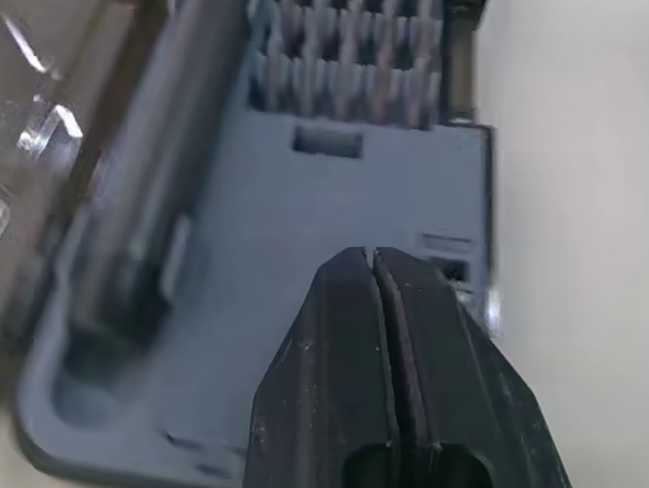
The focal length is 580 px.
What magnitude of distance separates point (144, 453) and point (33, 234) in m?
0.05

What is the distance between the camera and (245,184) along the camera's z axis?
113 mm

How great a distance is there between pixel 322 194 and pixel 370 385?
0.185 ft

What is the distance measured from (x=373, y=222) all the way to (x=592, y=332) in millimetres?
49

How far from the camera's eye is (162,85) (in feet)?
0.36

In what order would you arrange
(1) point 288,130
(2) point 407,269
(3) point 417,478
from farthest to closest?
(1) point 288,130
(2) point 407,269
(3) point 417,478

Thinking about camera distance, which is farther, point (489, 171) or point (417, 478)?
point (489, 171)

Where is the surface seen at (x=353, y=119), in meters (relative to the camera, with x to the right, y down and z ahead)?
(0.006, -0.026, 0.122)

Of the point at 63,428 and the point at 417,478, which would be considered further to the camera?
the point at 63,428

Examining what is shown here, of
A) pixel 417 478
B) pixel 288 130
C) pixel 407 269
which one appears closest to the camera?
pixel 417 478

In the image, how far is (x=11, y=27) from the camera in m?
0.14

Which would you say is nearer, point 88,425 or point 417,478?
point 417,478

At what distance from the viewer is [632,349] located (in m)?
0.11

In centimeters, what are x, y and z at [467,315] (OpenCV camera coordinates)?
(1.8, 0.9, 7.3)

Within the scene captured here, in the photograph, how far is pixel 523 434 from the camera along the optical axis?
0.196 feet

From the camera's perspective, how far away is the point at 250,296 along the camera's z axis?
3.94 inches

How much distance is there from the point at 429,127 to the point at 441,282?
50 mm

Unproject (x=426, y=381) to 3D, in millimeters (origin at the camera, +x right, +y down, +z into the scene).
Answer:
(11, 15, 62)

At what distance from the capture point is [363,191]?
113 mm

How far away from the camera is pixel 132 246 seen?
0.307 feet

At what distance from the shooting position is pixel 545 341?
4.48 inches

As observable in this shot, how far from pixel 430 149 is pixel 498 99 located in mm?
37

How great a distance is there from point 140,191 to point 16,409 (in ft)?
0.13
